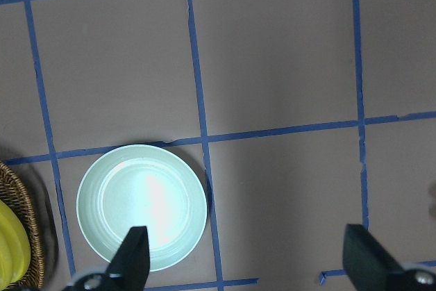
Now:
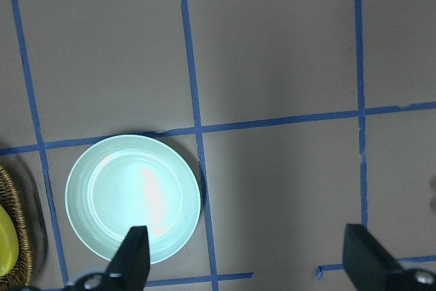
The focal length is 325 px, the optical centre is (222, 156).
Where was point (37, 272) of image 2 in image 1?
[47, 278]
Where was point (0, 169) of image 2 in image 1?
[14, 178]
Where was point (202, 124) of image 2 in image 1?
[208, 134]
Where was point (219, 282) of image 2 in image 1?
[224, 287]
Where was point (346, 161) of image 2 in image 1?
[347, 169]
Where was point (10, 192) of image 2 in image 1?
[23, 200]
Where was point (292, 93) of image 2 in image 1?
[294, 104]
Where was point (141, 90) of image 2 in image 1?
[149, 102]
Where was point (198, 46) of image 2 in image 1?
[205, 60]
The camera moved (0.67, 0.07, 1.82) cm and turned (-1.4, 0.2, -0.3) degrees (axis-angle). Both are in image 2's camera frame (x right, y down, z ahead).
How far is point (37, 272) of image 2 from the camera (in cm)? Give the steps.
In image 1: (47, 278)
Lens distortion: small
Corrected for the turn = (47, 278) rotated by (1.4, -0.2, 0.3) degrees = (46, 268)
Shift in x = 46 − 37 = 9 px, too small to triangulate
Estimated depth ≈ 51.9 cm
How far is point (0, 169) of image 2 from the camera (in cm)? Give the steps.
In image 1: (14, 178)
Lens distortion: small
Corrected for the turn = (14, 178) rotated by (1.4, -0.2, 0.3) degrees = (13, 169)
Shift in x = 13 − 0 = 13 px
Pixels from centre = 13 − 222 = -209 px
Depth = (focal length × move right − pixels from centre × move ahead) / shift = (325 × 0.67 − (-209) × 1.82) / 13 = (217.75 − (-380.38)) / 13 = 598.13 / 13 = 46.0 cm
